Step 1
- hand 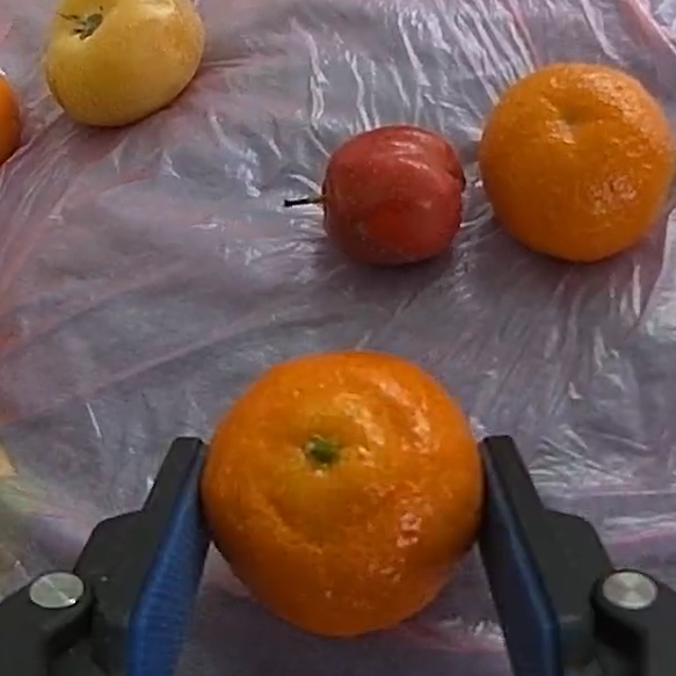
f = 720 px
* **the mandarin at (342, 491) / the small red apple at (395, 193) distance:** 74 mm.
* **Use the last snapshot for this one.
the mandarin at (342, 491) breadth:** 42 mm.
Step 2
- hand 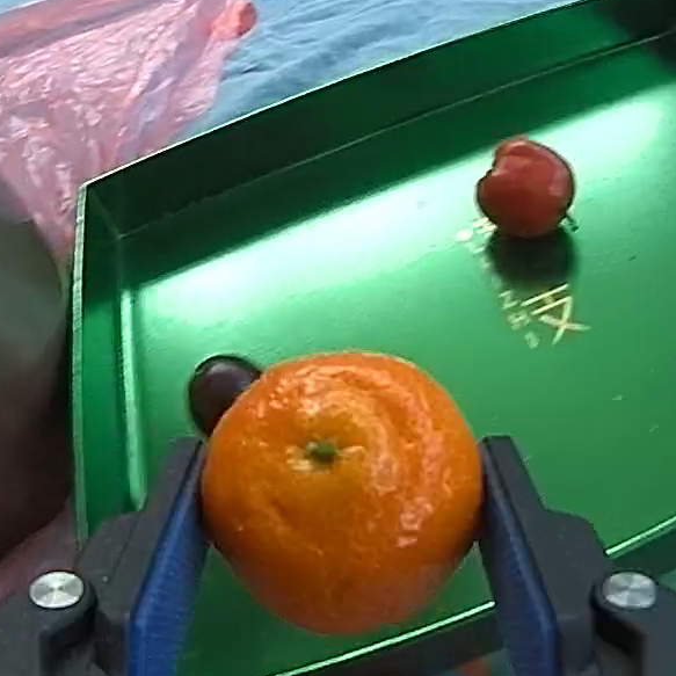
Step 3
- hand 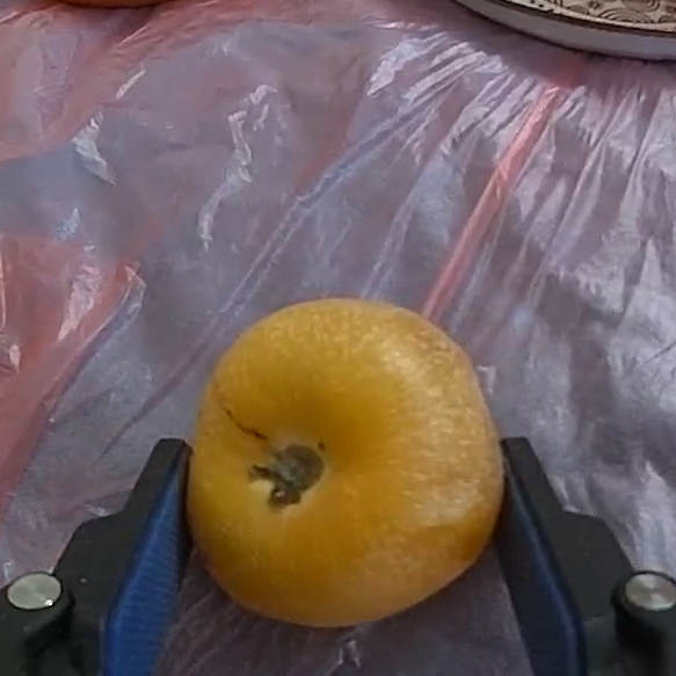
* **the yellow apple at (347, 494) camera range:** 93 mm.
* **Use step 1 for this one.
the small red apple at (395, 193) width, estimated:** 31 mm.
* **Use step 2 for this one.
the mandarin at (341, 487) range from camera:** 93 mm.
